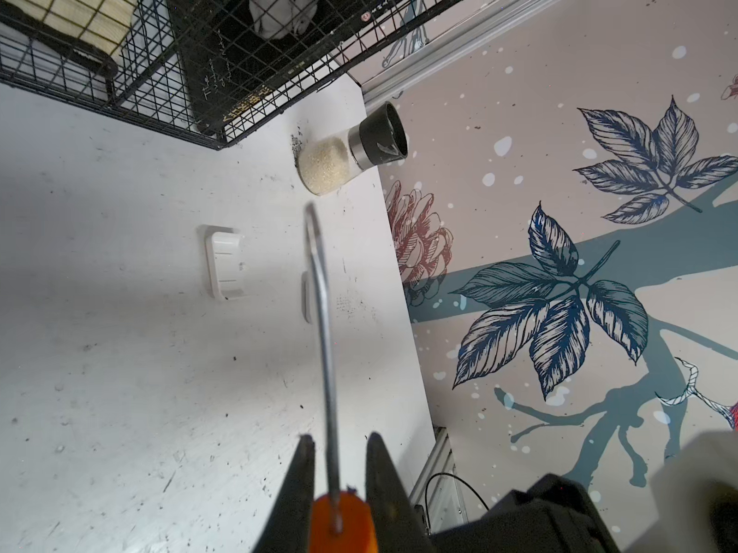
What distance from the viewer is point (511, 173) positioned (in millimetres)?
618

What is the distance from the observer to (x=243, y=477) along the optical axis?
241mm

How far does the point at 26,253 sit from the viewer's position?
0.149 meters

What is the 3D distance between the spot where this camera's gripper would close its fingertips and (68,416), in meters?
0.163

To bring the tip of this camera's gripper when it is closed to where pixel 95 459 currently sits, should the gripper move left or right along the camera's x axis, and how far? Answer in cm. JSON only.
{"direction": "left", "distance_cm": 14.2}

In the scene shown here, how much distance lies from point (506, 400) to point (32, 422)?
0.684 m

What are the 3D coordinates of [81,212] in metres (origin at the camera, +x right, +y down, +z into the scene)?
(-0.177, -0.037, 0.174)

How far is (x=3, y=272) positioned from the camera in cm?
14.0

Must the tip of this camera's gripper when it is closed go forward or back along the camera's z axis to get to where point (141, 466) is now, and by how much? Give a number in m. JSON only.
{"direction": "forward", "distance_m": 0.085}

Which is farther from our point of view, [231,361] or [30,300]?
[231,361]

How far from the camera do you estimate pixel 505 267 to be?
2.071 feet

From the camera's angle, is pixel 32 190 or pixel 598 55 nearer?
pixel 32 190

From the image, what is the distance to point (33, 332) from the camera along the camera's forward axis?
146 mm

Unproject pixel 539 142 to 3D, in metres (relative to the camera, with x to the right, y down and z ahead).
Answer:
(0.307, -0.229, 0.595)

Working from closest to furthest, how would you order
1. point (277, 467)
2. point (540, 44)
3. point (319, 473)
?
point (277, 467) < point (319, 473) < point (540, 44)

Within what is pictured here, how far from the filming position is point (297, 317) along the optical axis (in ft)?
1.106

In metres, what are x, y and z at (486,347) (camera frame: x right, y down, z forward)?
(0.232, 0.132, 0.656)

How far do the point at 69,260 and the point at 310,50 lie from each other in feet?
0.646

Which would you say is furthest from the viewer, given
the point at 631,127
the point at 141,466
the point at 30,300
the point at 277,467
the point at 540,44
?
the point at 540,44

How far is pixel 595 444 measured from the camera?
1.931ft

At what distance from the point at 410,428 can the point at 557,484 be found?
0.430m

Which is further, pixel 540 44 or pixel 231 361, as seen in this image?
pixel 540 44

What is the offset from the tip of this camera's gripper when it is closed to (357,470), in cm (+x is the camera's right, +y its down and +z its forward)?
(-0.5, 16.8, 28.4)

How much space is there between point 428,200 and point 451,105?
185mm

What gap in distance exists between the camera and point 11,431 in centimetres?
13.4

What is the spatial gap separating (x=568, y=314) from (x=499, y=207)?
0.710 feet

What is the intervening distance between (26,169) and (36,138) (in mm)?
20
